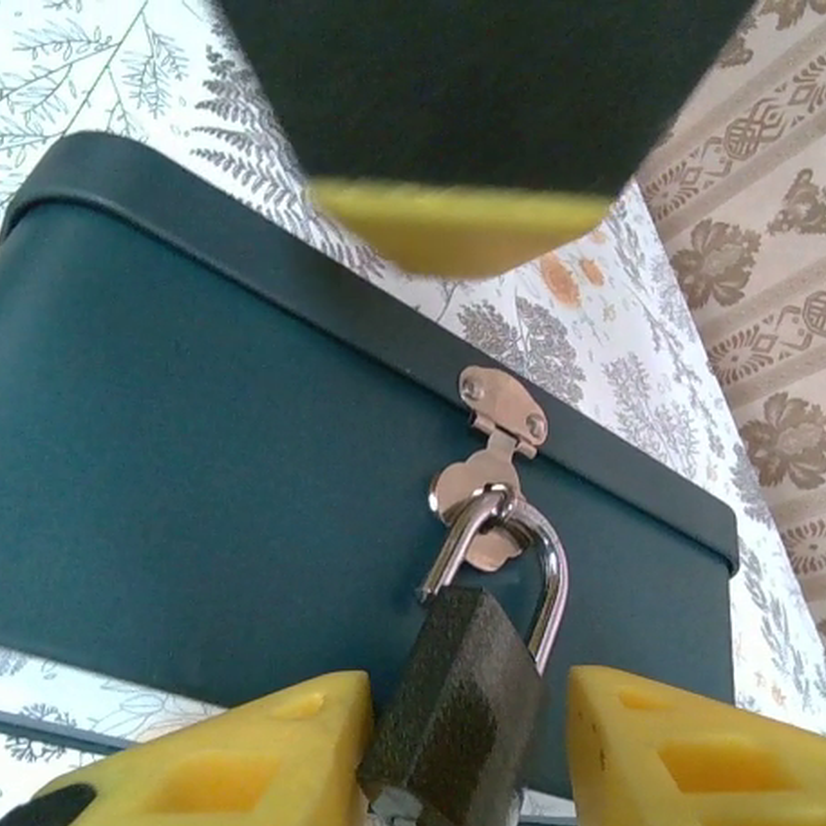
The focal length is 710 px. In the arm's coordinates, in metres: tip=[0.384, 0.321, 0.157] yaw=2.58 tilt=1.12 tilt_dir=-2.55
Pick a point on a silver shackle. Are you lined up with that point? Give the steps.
Silver shackle: at (496, 506)
Where the gripper would land if lowered straight down: (471, 702)
Gap right in the image ≈ 0.012 m
Gap up in the image ≈ 0.034 m
Image right, in the arm's axes = (cos(yaw), sin(yaw)) = (cos(2.58), sin(2.58)) = (-0.846, 0.533)
Image up, in the arm's axes = (-sin(yaw), cos(yaw)) = (-0.533, -0.846)
Move = gap right * image right + gap up * image up = 0.012 * (-0.846, 0.533) + 0.034 * (-0.533, -0.846) = (-0.028, -0.022) m
New position = tip + move = (0.384, 0.321) + (-0.028, -0.022) = (0.356, 0.299) m
Distance to move = sqrt((-0.028)^2 + (-0.022)^2) = 0.036 m
Lined up (within 0.02 m)? 0.036 >= 0.02, so no
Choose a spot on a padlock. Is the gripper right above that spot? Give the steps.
Padlock: at (440, 772)
Where the gripper would land if lowered straight down: (471, 702)
Gap right in the image ≈ -0.011 m
Gap up in the image ≈ -0.009 m
Image right, in the arm's axes = (cos(yaw), sin(yaw)) = (cos(2.58), sin(2.58)) = (-0.846, 0.533)
Image up, in the arm's axes = (-sin(yaw), cos(yaw)) = (-0.533, -0.846)
Move = gap right * image right + gap up * image up = -0.011 * (-0.846, 0.533) + (-0.009) * (-0.533, -0.846) = (0.014, 0.002) m
New position = tip + move = (0.384, 0.321) + (0.014, 0.002) = (0.398, 0.323) m
Distance to move = sqrt(0.014^2 + 0.002^2) = 0.014 m
Lined up (within 0.02 m)? 0.014 < 0.02, so yes
